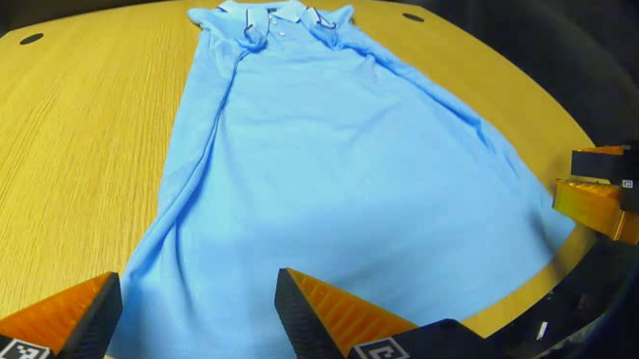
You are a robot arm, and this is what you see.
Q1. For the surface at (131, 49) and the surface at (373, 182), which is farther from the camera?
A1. The surface at (131, 49)

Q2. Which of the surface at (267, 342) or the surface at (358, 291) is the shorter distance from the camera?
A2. The surface at (267, 342)

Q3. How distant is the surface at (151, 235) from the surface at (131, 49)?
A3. 31.8 cm

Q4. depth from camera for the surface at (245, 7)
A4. 44.5 cm

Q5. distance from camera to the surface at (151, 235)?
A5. 16.2 cm

